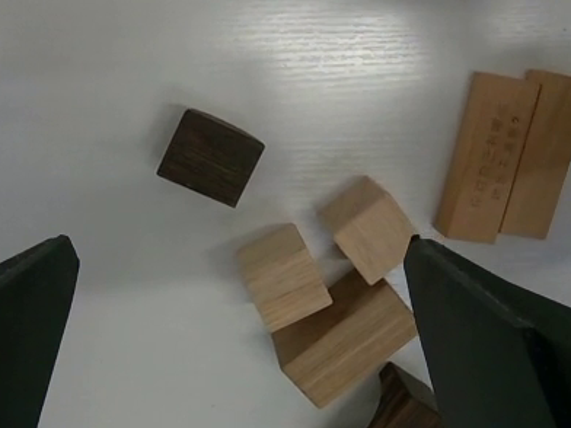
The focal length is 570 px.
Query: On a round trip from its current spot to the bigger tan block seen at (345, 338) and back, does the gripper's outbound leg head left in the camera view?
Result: no
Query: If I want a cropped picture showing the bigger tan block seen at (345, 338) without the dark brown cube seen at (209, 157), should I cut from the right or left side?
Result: left
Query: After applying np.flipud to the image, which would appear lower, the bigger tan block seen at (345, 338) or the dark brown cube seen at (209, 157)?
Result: the dark brown cube
